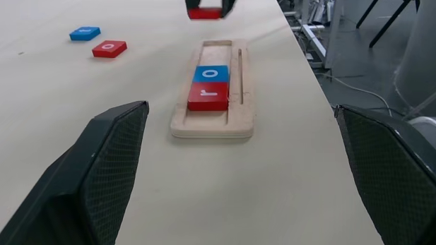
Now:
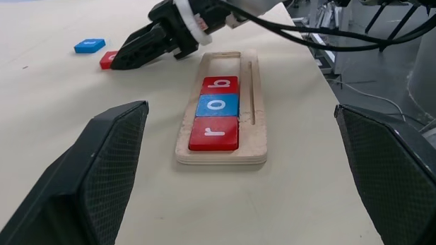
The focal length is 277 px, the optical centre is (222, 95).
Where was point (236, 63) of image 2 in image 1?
[227, 51]
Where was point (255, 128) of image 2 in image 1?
[243, 107]
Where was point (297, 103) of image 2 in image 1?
[282, 87]
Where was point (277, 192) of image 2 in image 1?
[261, 161]
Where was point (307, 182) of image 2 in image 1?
[287, 153]
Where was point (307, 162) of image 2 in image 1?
[289, 137]
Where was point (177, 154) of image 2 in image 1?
[172, 128]
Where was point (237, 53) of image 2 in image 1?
[229, 41]
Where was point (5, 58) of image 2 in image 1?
[1, 42]
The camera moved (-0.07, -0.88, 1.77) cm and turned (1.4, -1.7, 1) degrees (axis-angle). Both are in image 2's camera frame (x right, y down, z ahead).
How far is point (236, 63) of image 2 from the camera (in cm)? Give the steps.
Same point in image 1: (227, 51)
Lens distortion: small
Corrected for the turn = (227, 51) rotated by (-1.4, 1.7, -1) degrees = (234, 58)
Parallax in y = 58 − 63 = -5 px, too small to triangulate
Estimated depth ≈ 28.5 cm
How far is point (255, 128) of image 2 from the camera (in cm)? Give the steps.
Same point in image 1: (243, 107)
Lens distortion: small
Corrected for the turn = (243, 107) rotated by (-1.4, 1.7, -1) degrees = (252, 113)
Parallax in y = 113 − 128 = -15 px
Pixels from centre = 113 − 95 = 18 px
Depth = (focal length × move down − pixels from centre × move ahead) ÷ parallax = (277 × (-0.88) − 18 × 1.77) ÷ (-15) = (-243.76 − 31.86) ÷ (-15) = -275.62 ÷ (-15) = 18.4 cm
